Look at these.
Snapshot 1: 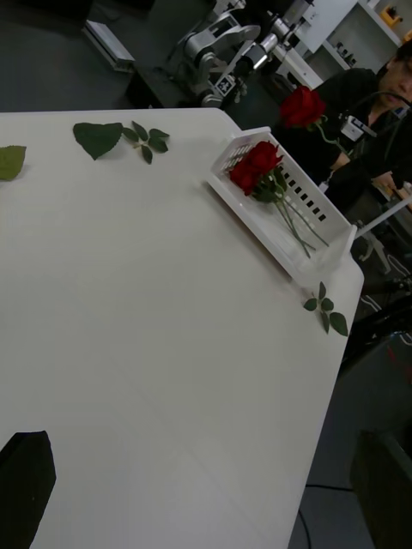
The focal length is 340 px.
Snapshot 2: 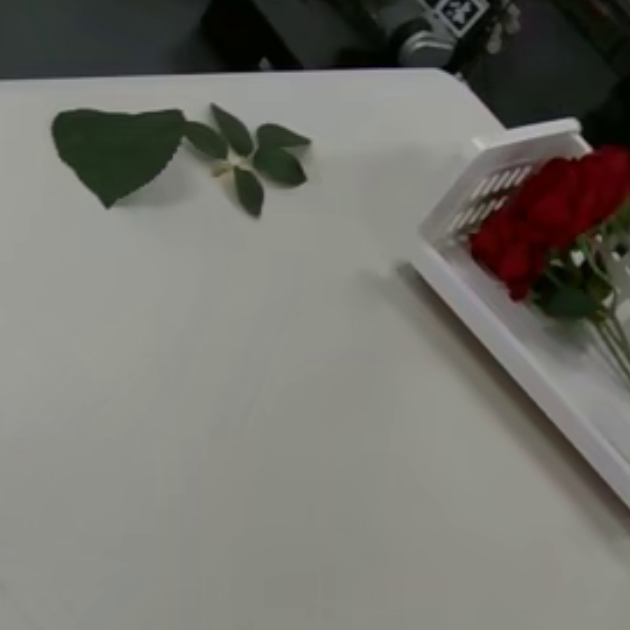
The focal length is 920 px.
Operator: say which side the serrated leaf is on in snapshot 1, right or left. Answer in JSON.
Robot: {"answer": "left"}
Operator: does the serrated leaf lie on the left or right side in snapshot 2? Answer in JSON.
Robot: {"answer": "left"}
